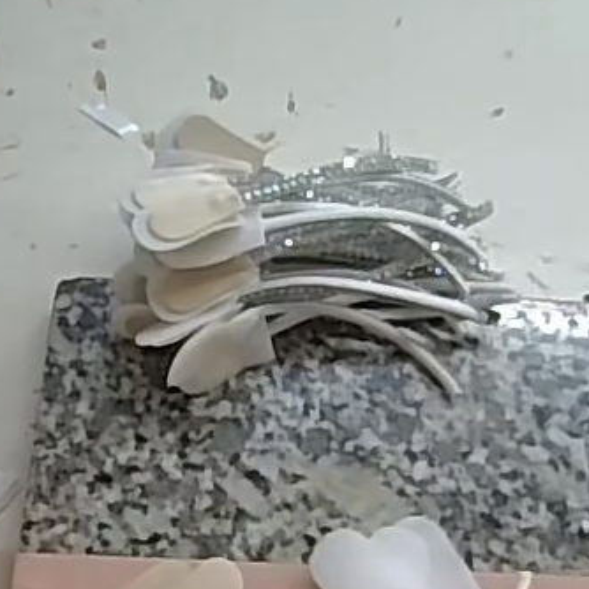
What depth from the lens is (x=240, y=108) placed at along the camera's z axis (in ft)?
1.712

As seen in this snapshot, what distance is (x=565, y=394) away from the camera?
43.4cm

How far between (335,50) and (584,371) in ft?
0.718

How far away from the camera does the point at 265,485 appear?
0.405 m

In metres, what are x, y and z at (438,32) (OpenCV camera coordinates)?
(0.078, -0.143, 0.554)

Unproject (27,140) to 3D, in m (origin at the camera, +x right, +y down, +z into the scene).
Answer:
(-0.135, -0.078, 0.503)

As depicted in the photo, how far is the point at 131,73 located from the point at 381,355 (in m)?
0.210

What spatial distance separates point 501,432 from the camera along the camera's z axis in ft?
1.387

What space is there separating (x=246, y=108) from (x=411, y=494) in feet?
0.728

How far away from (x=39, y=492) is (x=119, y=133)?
194 millimetres

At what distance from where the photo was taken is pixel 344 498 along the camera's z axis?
405 mm

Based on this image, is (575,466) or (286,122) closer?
(575,466)

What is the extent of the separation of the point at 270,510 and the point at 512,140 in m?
0.240

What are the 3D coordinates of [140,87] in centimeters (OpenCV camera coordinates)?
(-8.1, -10.8, 52.3)

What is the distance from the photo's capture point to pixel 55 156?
0.500 meters

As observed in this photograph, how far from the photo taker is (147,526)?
394 mm

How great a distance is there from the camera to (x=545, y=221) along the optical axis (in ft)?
1.657

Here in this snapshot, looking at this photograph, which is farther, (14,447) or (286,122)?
(286,122)

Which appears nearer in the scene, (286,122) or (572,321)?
(572,321)

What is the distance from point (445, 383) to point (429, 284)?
4.2 cm

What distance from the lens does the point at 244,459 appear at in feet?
1.342

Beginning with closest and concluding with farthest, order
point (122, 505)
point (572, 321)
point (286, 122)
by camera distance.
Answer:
point (122, 505)
point (572, 321)
point (286, 122)

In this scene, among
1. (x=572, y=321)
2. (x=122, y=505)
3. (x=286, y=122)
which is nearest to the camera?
(x=122, y=505)
